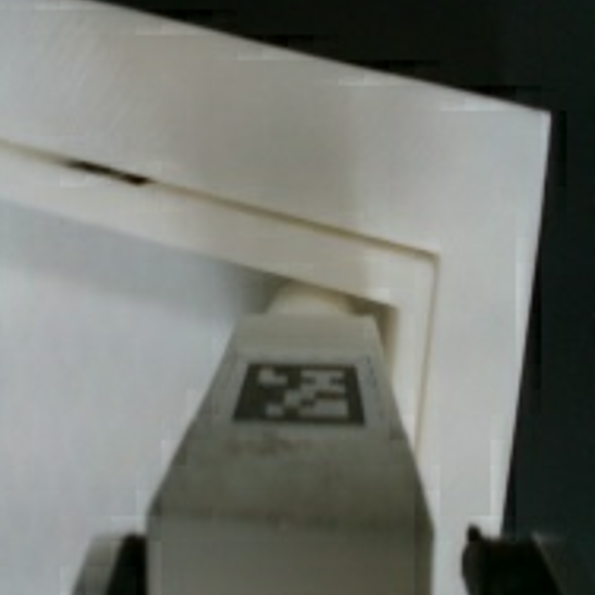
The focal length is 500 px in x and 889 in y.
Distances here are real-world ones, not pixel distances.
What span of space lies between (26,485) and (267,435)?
12.4 cm

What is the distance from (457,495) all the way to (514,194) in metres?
0.041

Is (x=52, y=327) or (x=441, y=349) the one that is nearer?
(x=441, y=349)

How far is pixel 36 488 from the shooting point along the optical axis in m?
0.155

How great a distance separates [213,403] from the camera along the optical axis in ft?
0.228

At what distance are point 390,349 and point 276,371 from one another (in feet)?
0.148

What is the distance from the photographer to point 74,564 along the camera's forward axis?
0.513 feet

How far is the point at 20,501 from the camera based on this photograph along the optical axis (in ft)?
0.510

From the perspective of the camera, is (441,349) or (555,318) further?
(555,318)

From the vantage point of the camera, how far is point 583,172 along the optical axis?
136mm

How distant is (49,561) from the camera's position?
0.157 metres

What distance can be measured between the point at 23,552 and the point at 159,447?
0.162 feet

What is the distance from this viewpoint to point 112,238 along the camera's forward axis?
14.5cm

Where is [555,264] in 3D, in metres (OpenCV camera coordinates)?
(0.071, -0.005, 0.139)

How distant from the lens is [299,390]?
0.075 meters

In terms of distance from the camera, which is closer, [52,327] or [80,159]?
[80,159]

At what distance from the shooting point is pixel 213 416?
67 millimetres

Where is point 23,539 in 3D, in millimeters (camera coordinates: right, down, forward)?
(-86, 43, 157)

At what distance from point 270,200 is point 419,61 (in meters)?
0.050

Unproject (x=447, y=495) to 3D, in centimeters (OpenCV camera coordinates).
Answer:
(3.6, 2.6, 11.9)

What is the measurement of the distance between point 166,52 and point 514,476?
115mm
